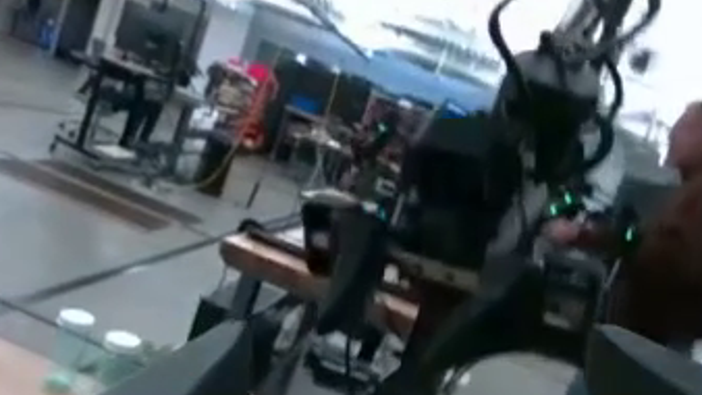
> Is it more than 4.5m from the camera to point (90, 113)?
Yes
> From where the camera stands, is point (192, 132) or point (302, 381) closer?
Point (302, 381) is closest.
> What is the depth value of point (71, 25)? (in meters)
I'd estimate 5.5m.
